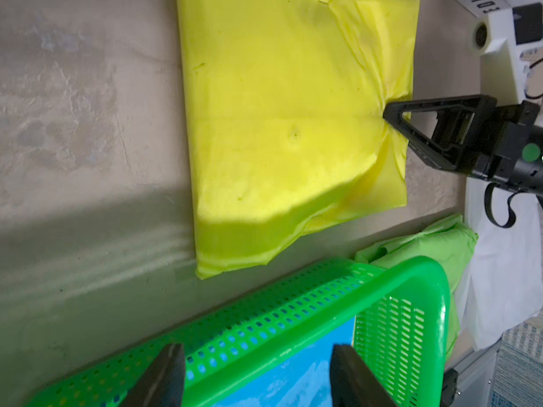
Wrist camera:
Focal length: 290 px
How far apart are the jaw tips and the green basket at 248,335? 10.1 cm
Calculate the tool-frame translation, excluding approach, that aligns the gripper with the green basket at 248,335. left by 1.1 cm, down by 7.4 cm
